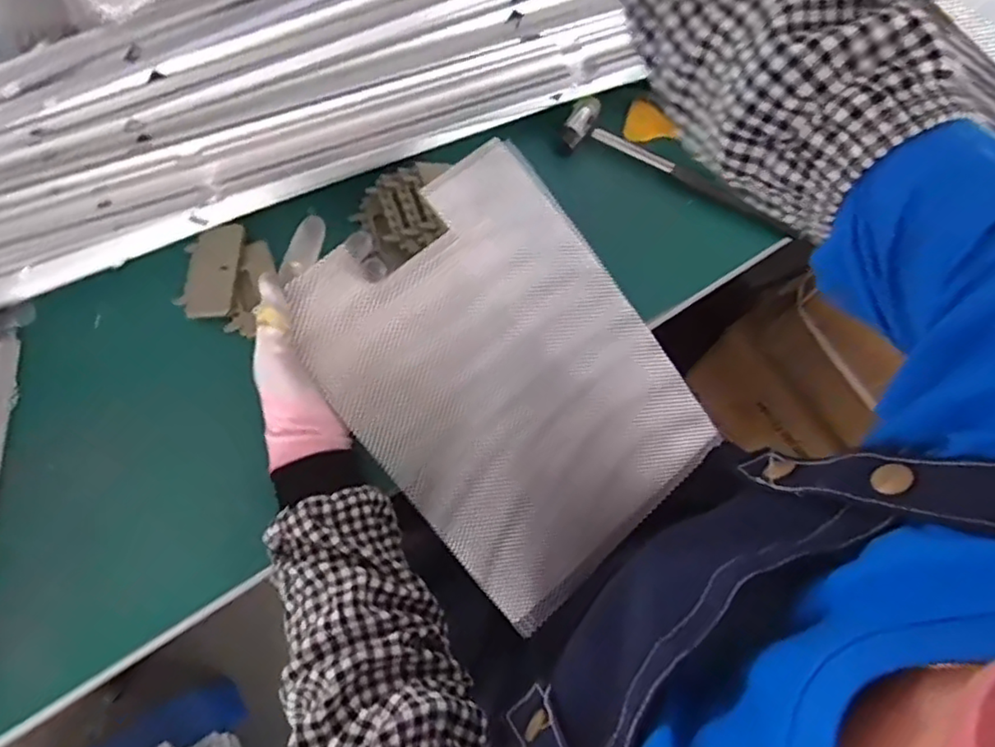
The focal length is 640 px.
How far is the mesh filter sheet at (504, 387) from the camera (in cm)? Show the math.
Opposite edges: (335, 248), (583, 581)
True size ≈ 35.0 cm
Size in the image = √((583 - 335)² + (581 - 248)²) = 415 px
Depth = focal length · true size / size in the image = 640 · 35.0 / 415 = 54.0 cm
